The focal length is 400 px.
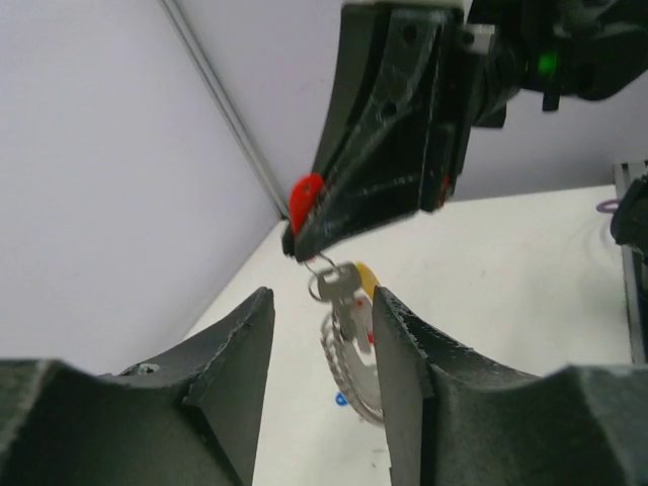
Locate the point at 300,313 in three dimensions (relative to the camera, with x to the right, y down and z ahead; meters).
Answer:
(-0.042, 0.114, 0.686)

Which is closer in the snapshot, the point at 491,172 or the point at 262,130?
the point at 491,172

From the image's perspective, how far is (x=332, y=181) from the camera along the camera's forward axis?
18.6 cm

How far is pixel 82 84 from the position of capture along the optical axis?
667 millimetres

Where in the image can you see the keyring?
(349, 370)

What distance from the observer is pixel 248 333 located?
0.10m

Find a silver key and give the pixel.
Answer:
[339, 284]

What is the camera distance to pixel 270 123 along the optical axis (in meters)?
0.90

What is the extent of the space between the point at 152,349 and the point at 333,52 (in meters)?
0.65

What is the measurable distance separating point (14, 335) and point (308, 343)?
43.3cm

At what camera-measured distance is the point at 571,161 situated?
67.8cm

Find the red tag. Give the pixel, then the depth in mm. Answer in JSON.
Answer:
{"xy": [304, 197], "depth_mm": 187}

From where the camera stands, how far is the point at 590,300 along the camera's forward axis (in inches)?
18.64

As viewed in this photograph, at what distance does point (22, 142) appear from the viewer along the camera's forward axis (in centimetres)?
59.6

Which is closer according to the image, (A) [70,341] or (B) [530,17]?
(B) [530,17]

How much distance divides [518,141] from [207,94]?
0.65m

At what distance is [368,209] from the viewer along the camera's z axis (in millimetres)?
210

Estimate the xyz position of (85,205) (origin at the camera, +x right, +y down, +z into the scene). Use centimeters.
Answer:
(-40.4, -7.1, 66.5)

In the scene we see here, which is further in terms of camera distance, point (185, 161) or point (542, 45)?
point (185, 161)

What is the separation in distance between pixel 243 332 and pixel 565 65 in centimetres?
25.1
